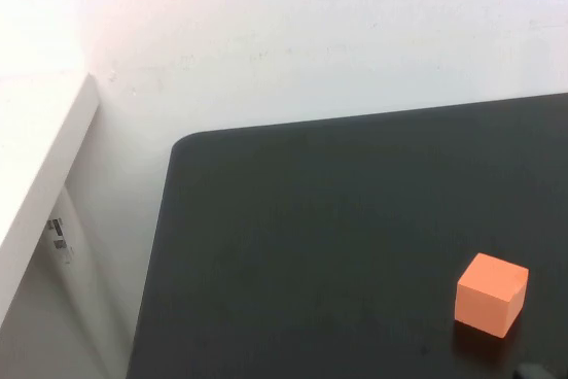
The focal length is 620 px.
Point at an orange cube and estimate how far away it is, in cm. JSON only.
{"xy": [492, 287], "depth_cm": 42.0}
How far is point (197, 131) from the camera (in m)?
0.682
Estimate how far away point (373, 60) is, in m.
0.644
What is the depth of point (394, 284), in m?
0.475
